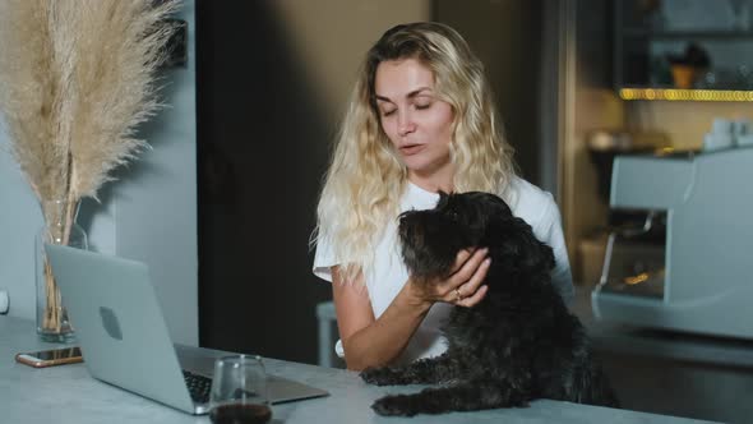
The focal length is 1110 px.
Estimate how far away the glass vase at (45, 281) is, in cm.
253.7
